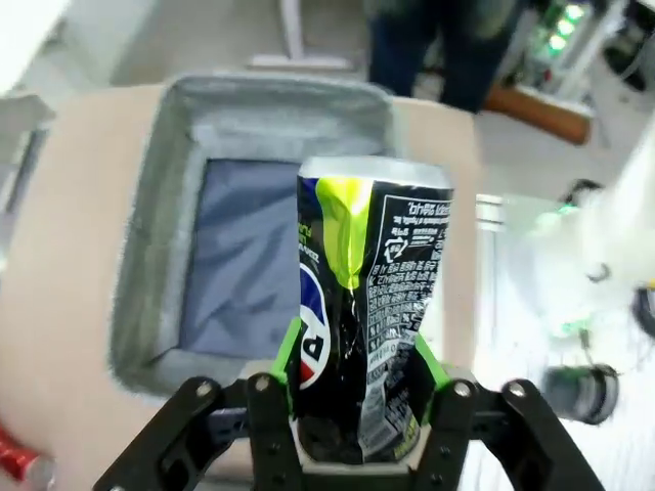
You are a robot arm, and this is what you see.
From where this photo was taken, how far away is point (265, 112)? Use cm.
approximately 35.7 centimeters
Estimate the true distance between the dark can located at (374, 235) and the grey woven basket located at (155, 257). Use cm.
approximately 27.6 centimeters
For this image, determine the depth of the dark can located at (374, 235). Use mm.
approximately 97 millimeters
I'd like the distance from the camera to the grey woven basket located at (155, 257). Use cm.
approximately 31.4 centimeters
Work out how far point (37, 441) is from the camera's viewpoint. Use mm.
approximately 308 millimeters
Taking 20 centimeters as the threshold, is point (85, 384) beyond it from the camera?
yes
